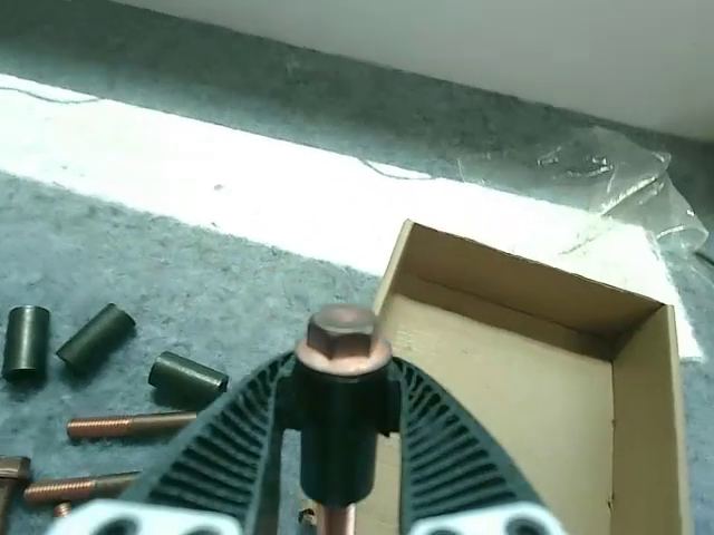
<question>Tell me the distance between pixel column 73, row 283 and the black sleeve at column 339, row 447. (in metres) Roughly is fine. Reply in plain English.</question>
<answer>Close to 0.23 meters.</answer>
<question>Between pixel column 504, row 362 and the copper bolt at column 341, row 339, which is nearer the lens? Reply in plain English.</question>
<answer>The copper bolt at column 341, row 339 is in front.</answer>
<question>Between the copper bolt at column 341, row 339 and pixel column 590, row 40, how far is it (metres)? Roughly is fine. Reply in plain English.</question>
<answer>The distance is about 0.39 meters.</answer>
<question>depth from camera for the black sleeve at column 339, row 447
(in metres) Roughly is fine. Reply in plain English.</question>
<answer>Its depth is about 0.11 meters.</answer>
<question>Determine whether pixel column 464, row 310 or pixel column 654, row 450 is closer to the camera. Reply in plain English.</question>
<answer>Pixel column 654, row 450, by the look of it.</answer>
